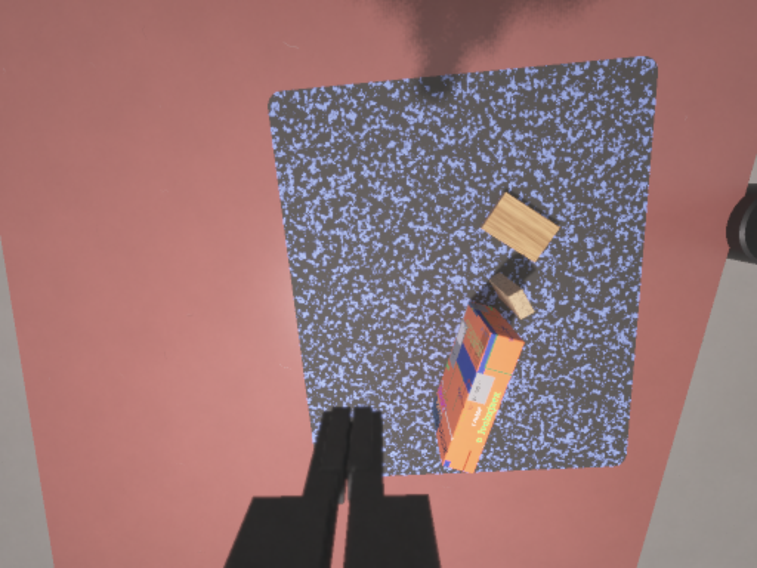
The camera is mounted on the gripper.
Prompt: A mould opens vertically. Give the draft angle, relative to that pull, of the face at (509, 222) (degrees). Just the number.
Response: 90

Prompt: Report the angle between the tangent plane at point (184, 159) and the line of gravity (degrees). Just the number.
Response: 90

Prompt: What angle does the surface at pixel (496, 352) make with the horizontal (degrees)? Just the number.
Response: 0

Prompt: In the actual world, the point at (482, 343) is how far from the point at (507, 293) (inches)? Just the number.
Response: 2.3

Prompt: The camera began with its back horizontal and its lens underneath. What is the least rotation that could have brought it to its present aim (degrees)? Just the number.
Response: 14

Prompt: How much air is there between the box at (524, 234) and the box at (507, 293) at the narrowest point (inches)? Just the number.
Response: 1.2

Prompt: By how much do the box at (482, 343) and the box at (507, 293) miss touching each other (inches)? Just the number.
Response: 0.5

